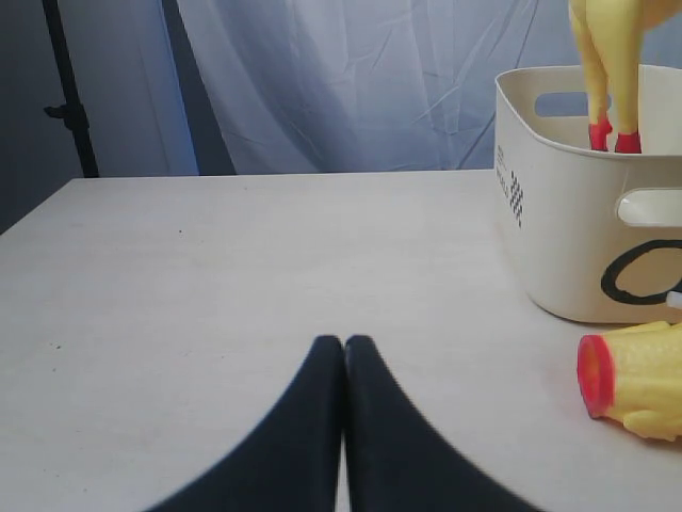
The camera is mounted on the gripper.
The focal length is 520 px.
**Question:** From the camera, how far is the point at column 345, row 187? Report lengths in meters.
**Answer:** I'd say 0.681 m.

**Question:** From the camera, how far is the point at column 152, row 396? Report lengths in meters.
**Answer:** It's roughly 0.381 m from the lens.

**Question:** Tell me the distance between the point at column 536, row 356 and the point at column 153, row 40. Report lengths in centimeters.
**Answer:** Somewhere around 84.7 cm.

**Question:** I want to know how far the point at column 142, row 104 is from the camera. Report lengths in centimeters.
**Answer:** 101.0 cm.

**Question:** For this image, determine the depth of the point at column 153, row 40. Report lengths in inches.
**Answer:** The depth is 37.1 in.

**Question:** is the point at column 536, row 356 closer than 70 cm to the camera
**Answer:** Yes.

